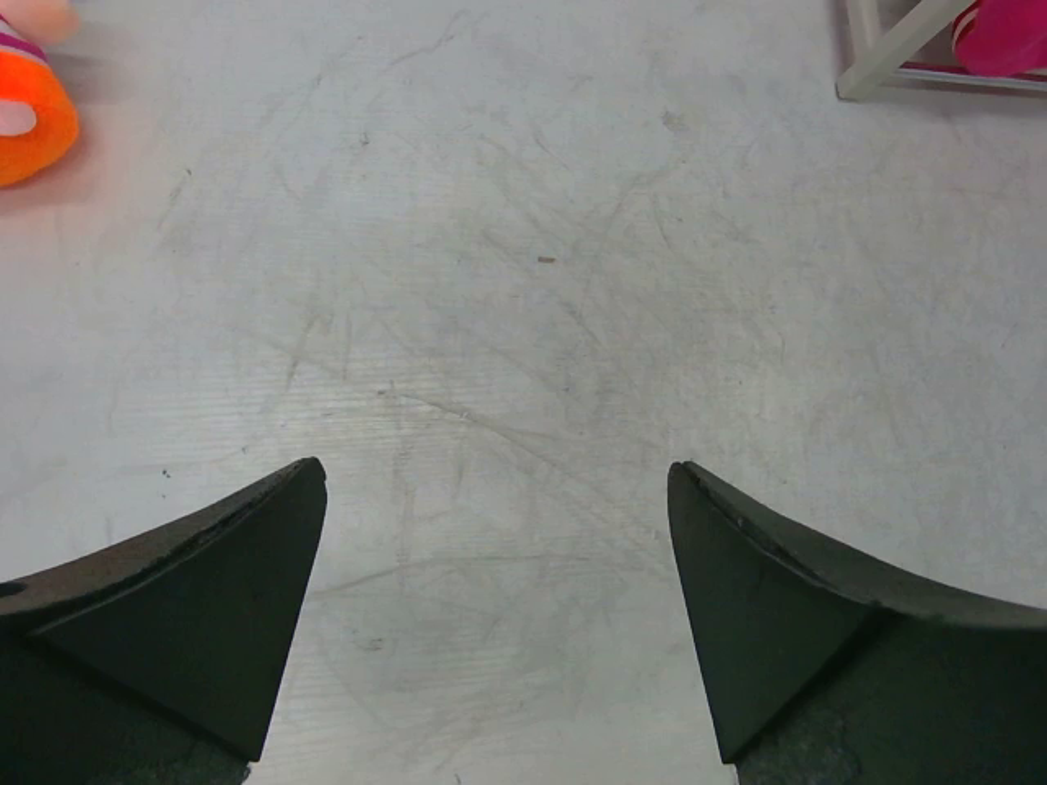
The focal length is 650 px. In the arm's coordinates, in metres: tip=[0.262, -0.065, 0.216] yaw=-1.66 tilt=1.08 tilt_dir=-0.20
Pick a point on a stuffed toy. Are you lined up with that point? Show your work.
Stuffed toy: at (38, 113)
Spot straight below the gripper: (436, 499)
Error right in the image ~ -0.192 m
Error up in the image ~ 0.169 m
Image right, in the arm's axes = (cos(yaw), sin(yaw)) = (cos(-1.66), sin(-1.66)) = (-0.089, -0.996)
Image up, in the arm's axes = (-sin(yaw), cos(yaw)) = (0.996, -0.089)
Move = error right * image right + error up * image up = -0.192 * (-0.089, -0.996) + 0.169 * (0.996, -0.089) = (0.185, 0.176) m
Target = tip + move = (0.262, -0.065) + (0.185, 0.176) = (0.447, 0.111) m
Distance to move = sqrt(0.185**2 + 0.176**2) = 0.255 m
Lined up (within 0.02 m)? 0.255 >= 0.02, so no
